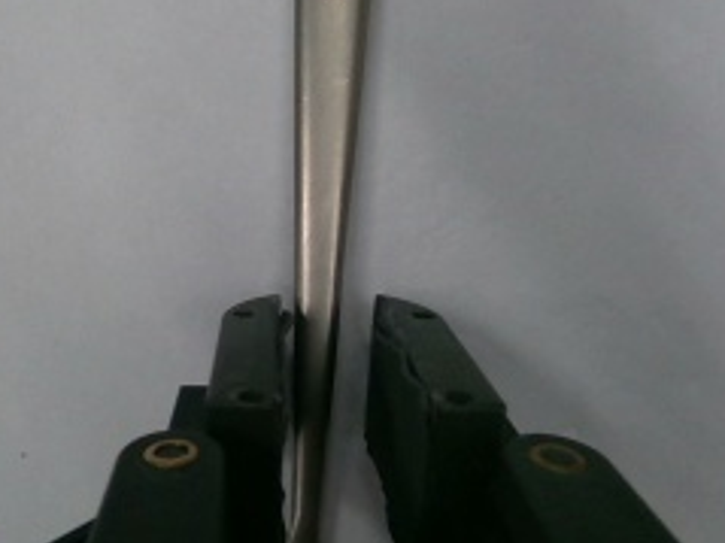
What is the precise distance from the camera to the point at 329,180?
0.347 feet

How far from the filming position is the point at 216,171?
0.347 ft

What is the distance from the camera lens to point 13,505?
10.3cm

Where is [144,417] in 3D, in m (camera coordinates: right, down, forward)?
(-0.036, 0.024, 0.105)

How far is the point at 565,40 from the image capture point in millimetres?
110

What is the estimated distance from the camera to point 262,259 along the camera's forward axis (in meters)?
0.102

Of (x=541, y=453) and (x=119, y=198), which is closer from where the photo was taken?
(x=541, y=453)

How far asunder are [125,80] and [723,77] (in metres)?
0.093

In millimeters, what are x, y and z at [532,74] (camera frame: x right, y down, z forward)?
(26, -31, 109)

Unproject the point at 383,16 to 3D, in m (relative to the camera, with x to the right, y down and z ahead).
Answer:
(0.003, -0.040, 0.108)

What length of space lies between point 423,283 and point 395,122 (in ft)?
0.085

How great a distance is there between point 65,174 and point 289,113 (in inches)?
1.51

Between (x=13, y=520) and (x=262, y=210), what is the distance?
68 mm

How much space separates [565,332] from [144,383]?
6.8 cm

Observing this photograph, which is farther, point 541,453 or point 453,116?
point 453,116

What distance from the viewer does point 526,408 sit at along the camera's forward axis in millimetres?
109

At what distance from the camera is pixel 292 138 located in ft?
0.350

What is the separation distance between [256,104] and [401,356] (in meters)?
0.051

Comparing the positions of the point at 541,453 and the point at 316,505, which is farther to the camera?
the point at 316,505

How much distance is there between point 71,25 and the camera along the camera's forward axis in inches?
4.10

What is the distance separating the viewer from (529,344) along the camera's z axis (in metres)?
0.109
